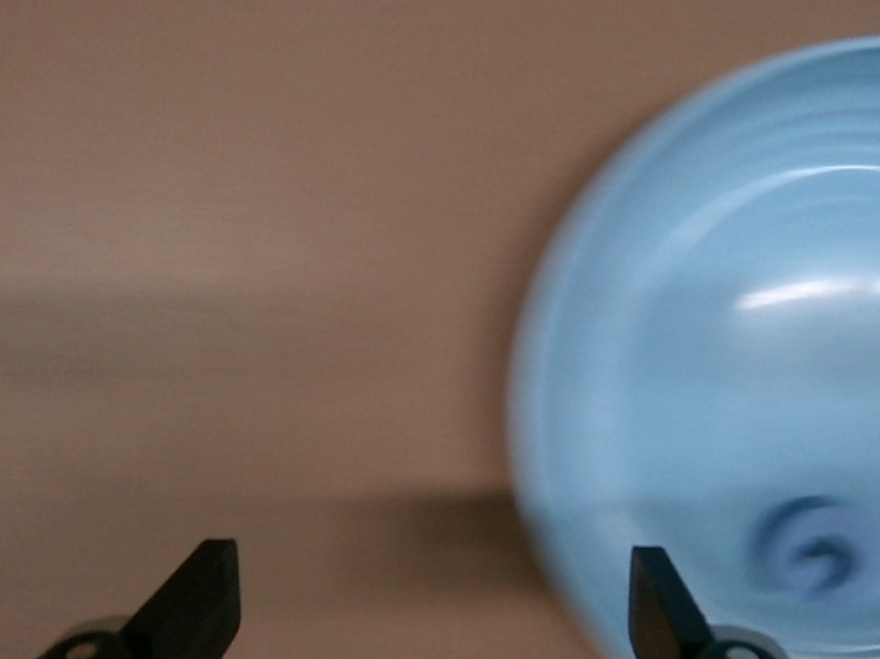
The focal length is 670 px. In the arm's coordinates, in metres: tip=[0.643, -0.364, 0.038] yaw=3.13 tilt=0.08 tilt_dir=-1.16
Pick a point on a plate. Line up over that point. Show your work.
Plate: at (767, 381)
Spot straight below the gripper: (449, 521)
Offset right in the picture ≈ 0.096 m
Offset up in the picture ≈ 0.043 m
Picture right, in the arm's axes = (cos(yaw), sin(yaw)) = (cos(3.13), sin(3.13)) = (-1.000, 0.012)
Picture up, in the arm's axes = (-sin(yaw), cos(yaw)) = (-0.012, -1.000)
Move = offset right · picture right + offset up · picture up = 0.096 · (-1.000, 0.012) + 0.043 · (-0.012, -1.000) = (-0.097, -0.042) m
New position = tip + move = (0.643, -0.364) + (-0.097, -0.042) = (0.546, -0.406) m
Length of the move = √((-0.097)² + (-0.042)²) = 0.106 m
Already lined up (within 0.02 m)? 0.106 ≥ 0.02, so no
